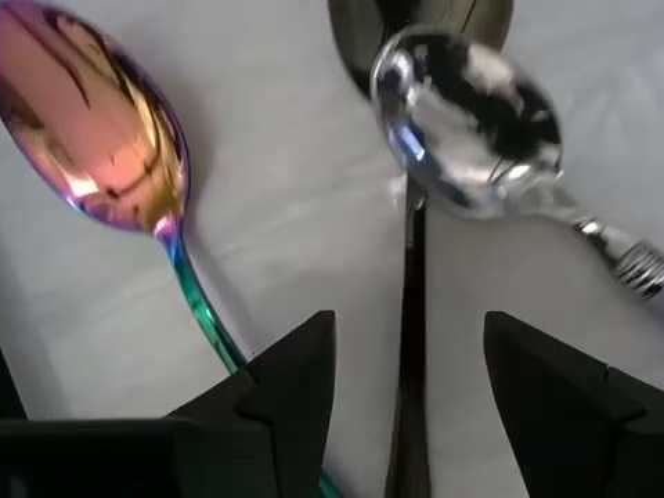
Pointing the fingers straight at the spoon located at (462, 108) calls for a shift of 0.9 centimetres to the right and 5.2 centimetres up.
